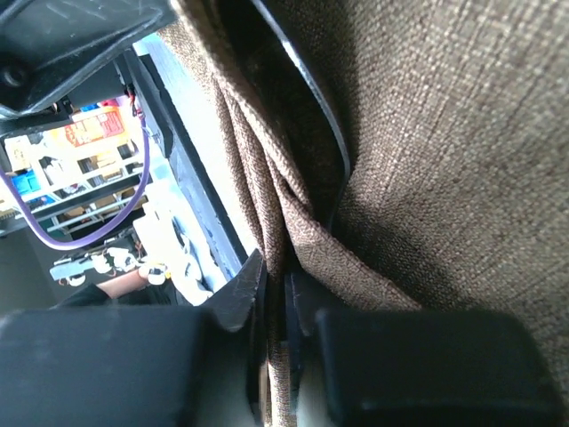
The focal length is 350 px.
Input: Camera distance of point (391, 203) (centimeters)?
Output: Approx. 7.8cm.
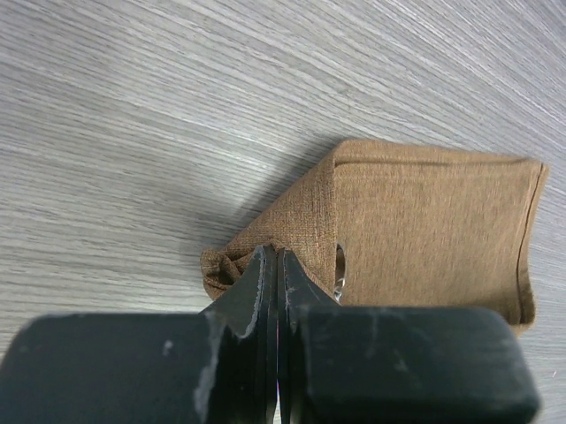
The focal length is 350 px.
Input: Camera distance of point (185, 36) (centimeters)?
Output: Approx. 14.3cm.
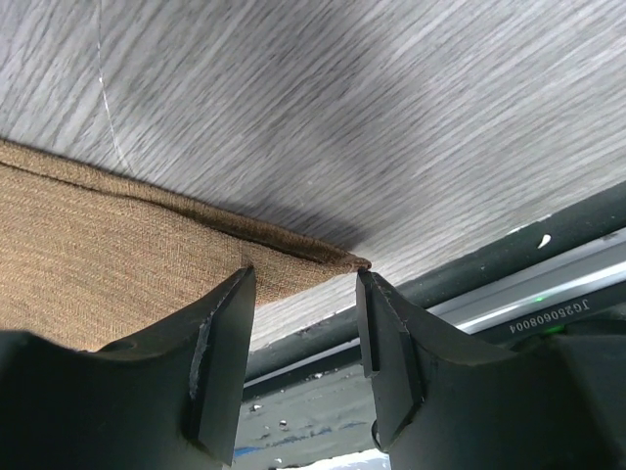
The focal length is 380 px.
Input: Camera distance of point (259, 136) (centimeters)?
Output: Approx. 12.4cm.
